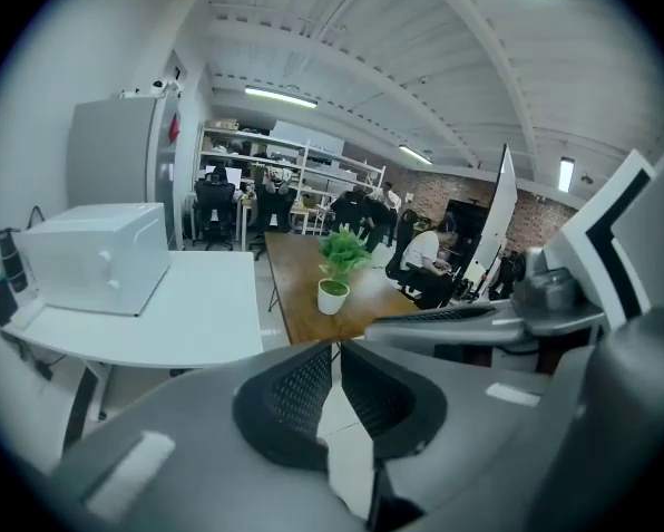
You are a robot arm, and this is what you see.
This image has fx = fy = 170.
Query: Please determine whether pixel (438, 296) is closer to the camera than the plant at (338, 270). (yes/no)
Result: No.
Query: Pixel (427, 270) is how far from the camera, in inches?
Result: 64.6 in.
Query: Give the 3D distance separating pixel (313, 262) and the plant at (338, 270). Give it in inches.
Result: 16.1 in.
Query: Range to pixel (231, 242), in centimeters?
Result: 254.3 cm.
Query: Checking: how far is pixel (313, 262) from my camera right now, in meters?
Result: 0.927 m.
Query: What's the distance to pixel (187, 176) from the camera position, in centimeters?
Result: 198.9 cm.
